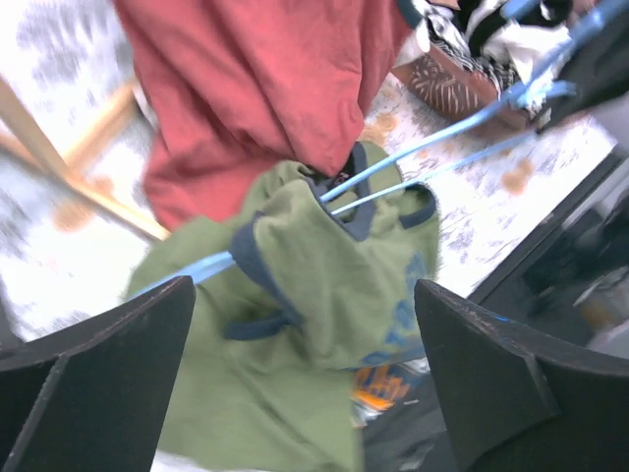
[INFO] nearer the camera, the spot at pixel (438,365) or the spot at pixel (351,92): the spot at pixel (438,365)
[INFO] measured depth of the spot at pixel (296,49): 0.396 m
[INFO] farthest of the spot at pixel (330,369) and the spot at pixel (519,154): the spot at pixel (519,154)
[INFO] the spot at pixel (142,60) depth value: 0.376 m
